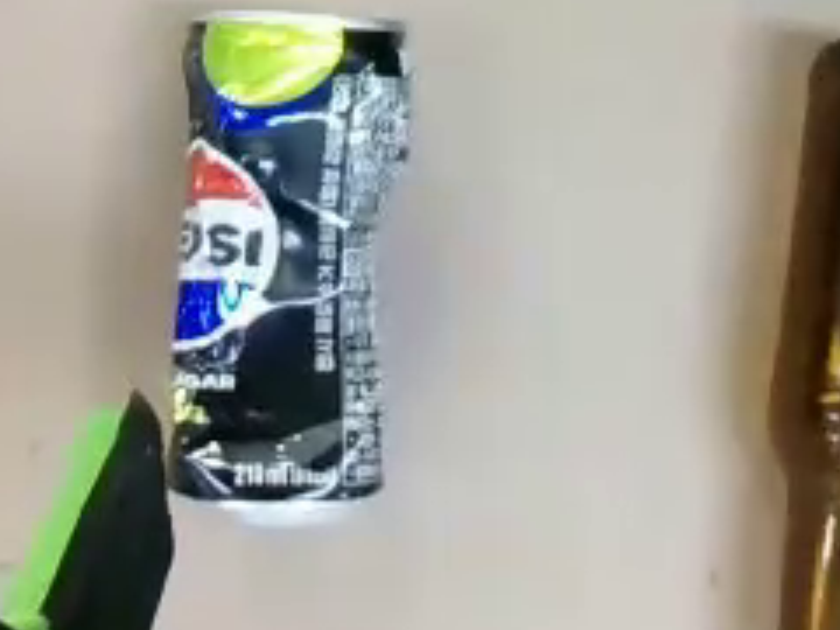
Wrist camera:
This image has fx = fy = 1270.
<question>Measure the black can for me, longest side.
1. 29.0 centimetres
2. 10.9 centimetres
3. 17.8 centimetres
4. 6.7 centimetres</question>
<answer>2. 10.9 centimetres</answer>
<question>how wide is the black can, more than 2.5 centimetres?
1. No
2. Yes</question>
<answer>2. Yes</answer>
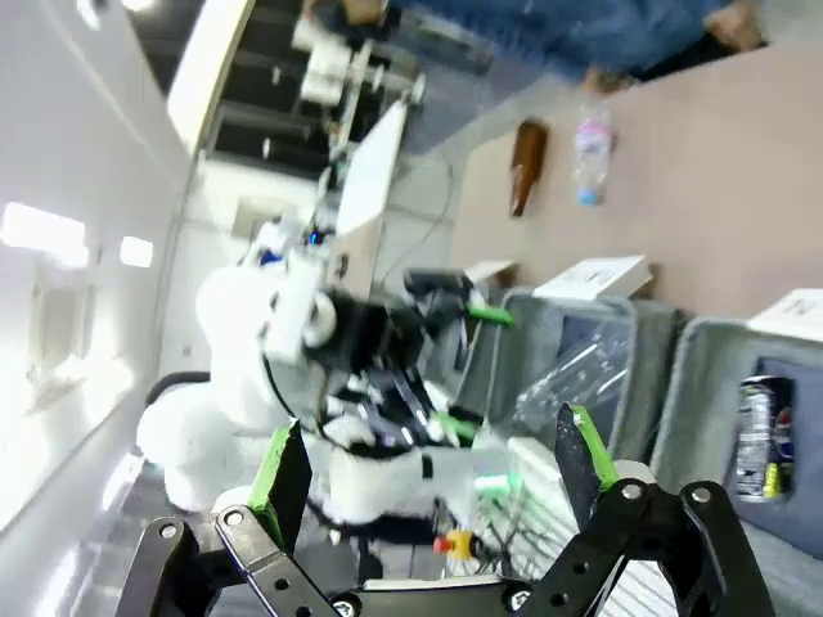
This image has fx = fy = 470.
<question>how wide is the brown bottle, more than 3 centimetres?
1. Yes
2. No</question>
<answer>1. Yes</answer>
